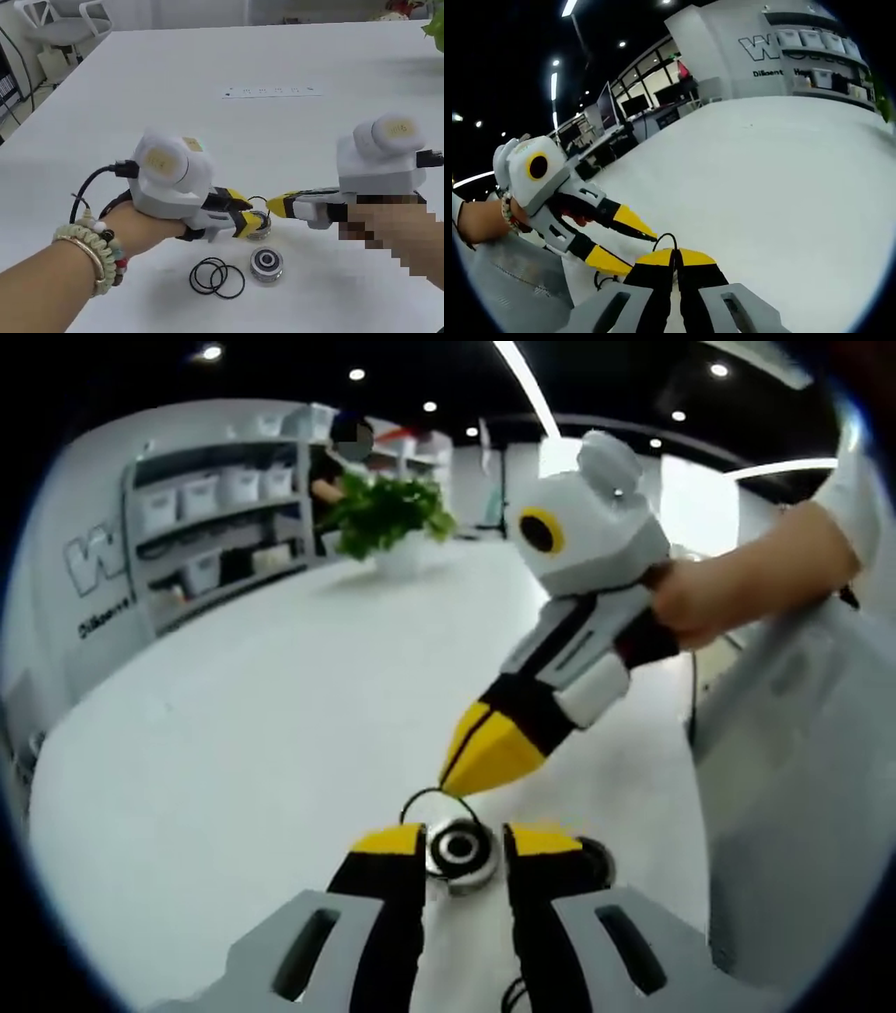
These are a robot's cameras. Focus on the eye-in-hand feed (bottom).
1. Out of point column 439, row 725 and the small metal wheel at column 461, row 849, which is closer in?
I'd say the small metal wheel at column 461, row 849.
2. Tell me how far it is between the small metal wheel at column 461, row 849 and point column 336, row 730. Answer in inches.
Somewhere around 6.3 inches.
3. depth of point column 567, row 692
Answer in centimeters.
About 11.2 centimeters from the camera.
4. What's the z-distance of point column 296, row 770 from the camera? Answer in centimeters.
Depth: 20.3 centimeters.
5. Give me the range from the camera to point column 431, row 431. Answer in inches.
Looks like 125.5 inches.
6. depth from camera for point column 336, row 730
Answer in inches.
That's 9.7 inches.
